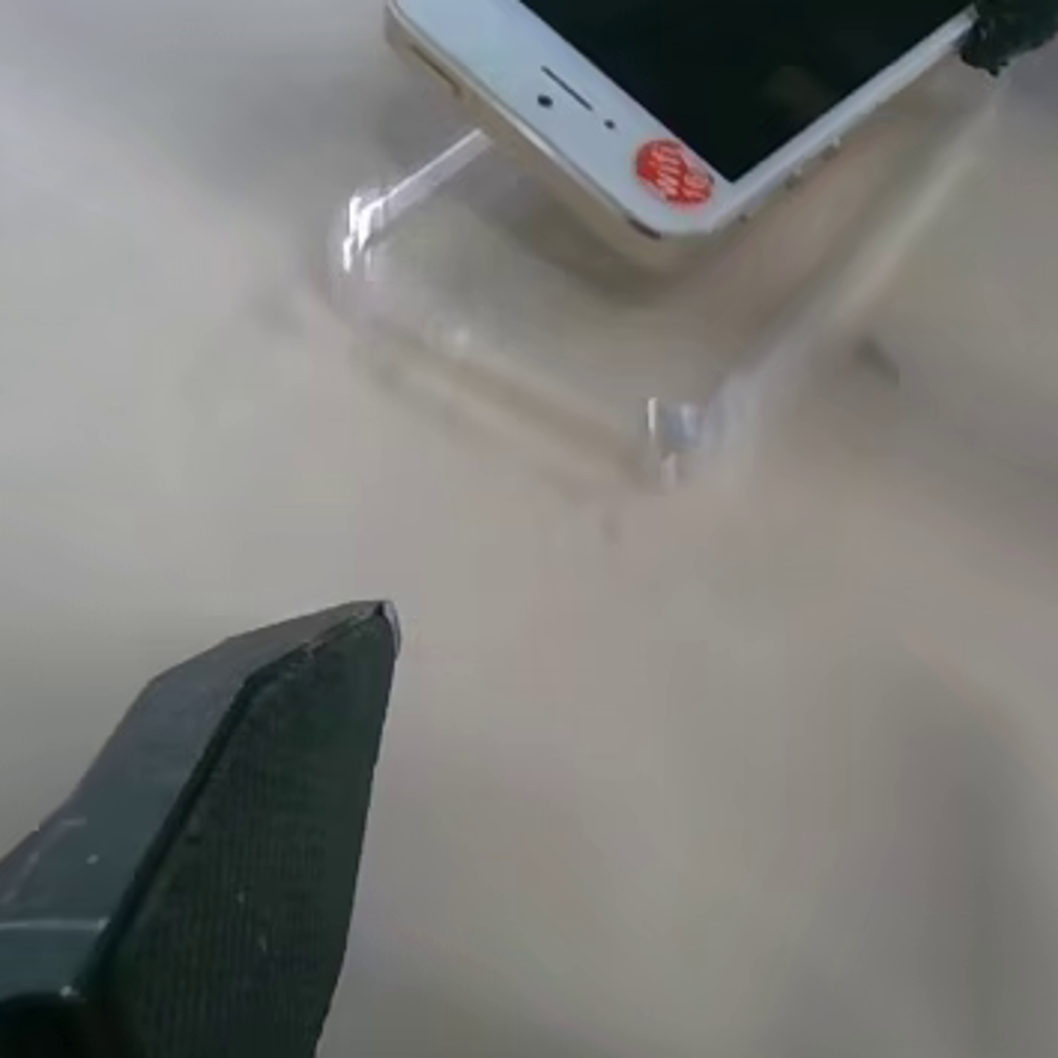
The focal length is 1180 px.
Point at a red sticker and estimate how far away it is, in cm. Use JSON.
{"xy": [664, 165], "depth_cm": 15.8}
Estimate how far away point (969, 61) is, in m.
0.199
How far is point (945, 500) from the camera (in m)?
0.151
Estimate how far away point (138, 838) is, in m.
0.061
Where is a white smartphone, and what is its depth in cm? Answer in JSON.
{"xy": [620, 10], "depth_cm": 17.0}
